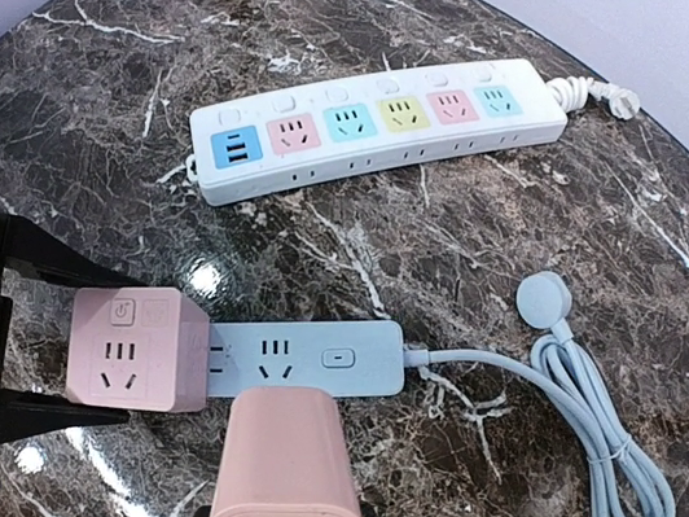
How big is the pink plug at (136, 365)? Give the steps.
Physical span ≈ 5.8 cm
Edges: (135, 409), (140, 288)
Apparent span = √((140 - 135)² + (409 - 288)²) = 121 px
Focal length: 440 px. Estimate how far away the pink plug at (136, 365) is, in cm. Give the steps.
Depth = focal length × physical span / apparent span = 440 × 5.8 / 121 = 21.1 cm
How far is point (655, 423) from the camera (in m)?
0.24
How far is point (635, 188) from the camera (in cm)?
30.0
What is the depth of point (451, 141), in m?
0.30
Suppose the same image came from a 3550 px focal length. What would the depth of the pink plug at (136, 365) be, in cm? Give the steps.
Depth = focal length × physical span / apparent span = 3550 × 5.8 / 121 = 170.2 cm
